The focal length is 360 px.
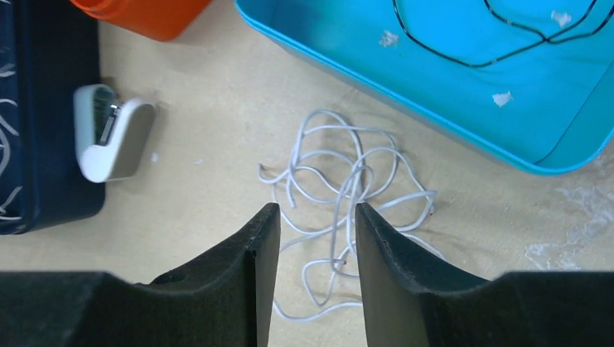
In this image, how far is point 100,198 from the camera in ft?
0.923

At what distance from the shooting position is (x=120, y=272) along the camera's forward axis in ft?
0.945

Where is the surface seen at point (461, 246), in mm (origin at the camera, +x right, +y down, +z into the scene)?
(92, 44, 211)

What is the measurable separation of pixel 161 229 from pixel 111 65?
0.422ft

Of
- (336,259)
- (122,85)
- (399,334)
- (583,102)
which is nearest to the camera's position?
(399,334)

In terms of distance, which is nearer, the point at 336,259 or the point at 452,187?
the point at 452,187

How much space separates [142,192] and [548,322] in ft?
0.934

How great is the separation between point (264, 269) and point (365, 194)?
0.132 meters

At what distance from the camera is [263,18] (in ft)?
0.714

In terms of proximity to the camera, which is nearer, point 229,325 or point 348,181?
point 229,325

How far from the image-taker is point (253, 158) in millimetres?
246

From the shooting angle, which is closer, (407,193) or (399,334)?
(399,334)

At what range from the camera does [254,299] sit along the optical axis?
3.50 inches

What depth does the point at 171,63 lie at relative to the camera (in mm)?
258

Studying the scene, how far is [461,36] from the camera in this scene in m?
0.199

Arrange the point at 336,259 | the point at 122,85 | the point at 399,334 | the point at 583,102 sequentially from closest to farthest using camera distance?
the point at 399,334 < the point at 583,102 < the point at 336,259 < the point at 122,85

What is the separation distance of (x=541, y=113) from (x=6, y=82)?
39.4 centimetres

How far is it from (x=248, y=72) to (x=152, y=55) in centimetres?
7.6

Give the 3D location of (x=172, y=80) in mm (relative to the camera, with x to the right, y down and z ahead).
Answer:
(-95, -66, 259)

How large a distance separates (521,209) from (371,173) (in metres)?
0.088

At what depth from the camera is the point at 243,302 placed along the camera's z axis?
77 millimetres

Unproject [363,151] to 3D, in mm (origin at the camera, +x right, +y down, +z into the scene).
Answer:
(35, -14, 224)

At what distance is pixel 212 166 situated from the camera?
0.838ft
